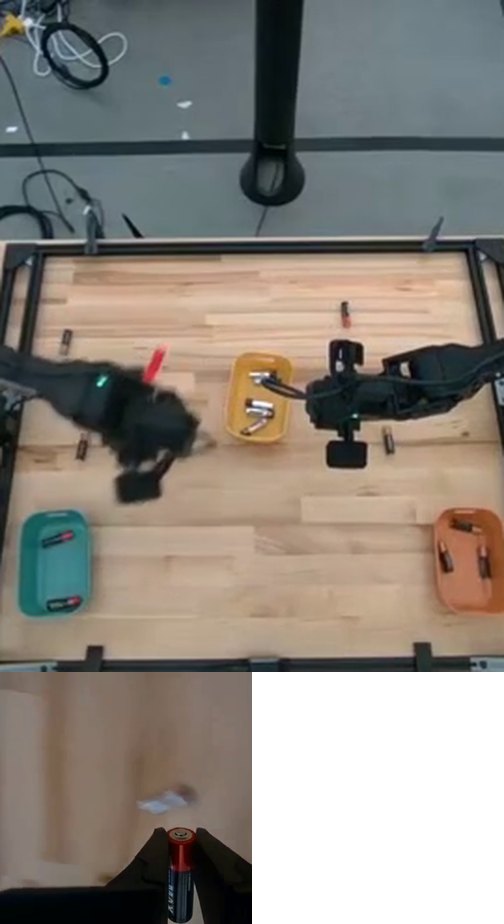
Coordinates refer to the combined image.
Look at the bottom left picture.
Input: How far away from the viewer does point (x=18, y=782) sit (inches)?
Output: Around 9.9 in.
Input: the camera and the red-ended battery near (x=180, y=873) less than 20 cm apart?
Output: Yes.
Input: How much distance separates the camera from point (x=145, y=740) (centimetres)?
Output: Around 21.6 cm.
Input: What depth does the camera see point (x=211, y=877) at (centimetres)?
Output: Around 6.9 cm.
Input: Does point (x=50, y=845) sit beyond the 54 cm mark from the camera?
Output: No.
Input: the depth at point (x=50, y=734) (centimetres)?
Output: Around 23.3 cm.
